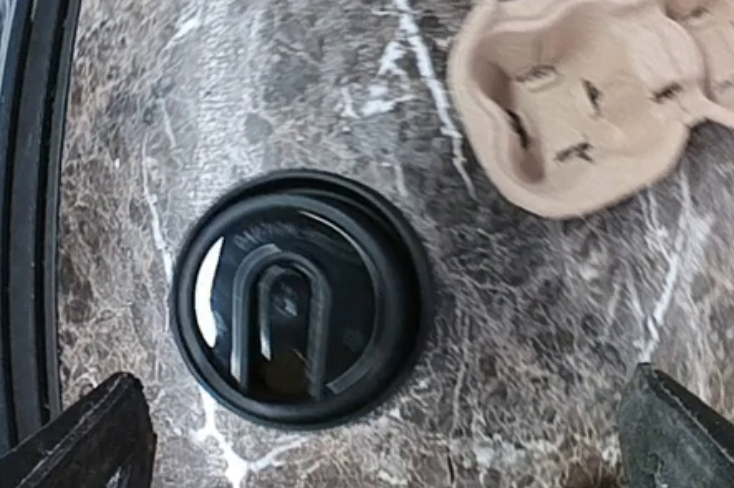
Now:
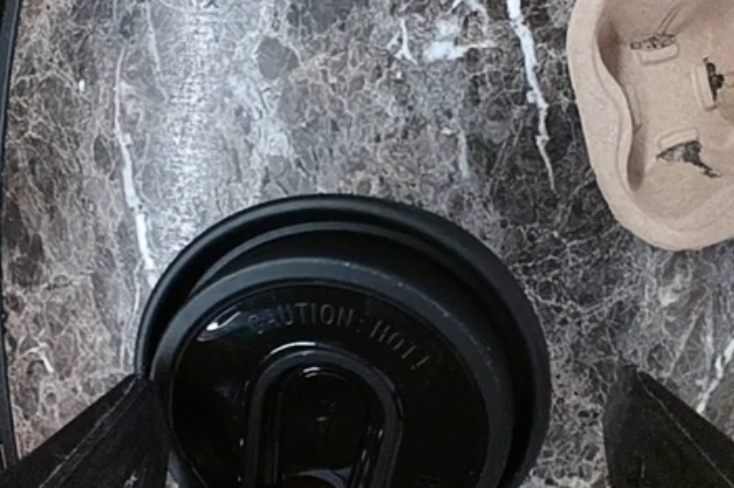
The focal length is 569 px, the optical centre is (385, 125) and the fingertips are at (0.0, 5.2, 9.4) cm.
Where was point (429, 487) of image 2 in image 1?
[352, 338]
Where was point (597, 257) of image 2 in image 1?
[518, 245]
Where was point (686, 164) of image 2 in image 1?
[576, 160]
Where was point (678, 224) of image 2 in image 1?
[560, 197]
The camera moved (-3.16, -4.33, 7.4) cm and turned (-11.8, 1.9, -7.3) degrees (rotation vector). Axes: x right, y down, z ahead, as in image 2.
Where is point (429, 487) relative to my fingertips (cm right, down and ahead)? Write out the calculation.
Match in image 1: (352, 338)
Lens distortion: too large to triangulate
Estimated depth ~ 9.2 cm
Right of the camera ~ 0.8 cm
Down from the camera ~ 6.8 cm
From the fingertips = (right, down, depth) - fingertips = (0.8, 6.8, 9.2) - (0.0, 5.2, 9.4) = (0.8, 1.6, -0.2) cm
Would the fingertips close on that exact spot? maybe
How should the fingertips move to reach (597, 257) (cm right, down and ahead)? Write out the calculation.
Match in image 1: (518, 245)
Lens distortion: large, but it has little effect on this depth
Without the rotation = (518, 245) rotated by (11.8, -1.9, 7.3) degrees = (487, 140)
Shift in y = 140 - 257 = -117 px
Pixels from centre = 140 - 125 = 15 px
Depth = (focal length * move down - pixels from centre * move ahead) / shift = (569 * (-4.33) - 15 * 7.4) / (-117) = (-2463.77 - 111) / (-117) = -2574.77 / (-117) = 22.0 cm
Right of the camera ~ 8.8 cm
Down from the camera ~ 5.5 cm
From the fingertips = (right, down, depth) - fingertips = (8.8, 5.5, 22.0) - (0.0, 5.2, 9.4) = (8.8, 0.3, 12.6) cm
Would the fingertips close on that exact spot? no
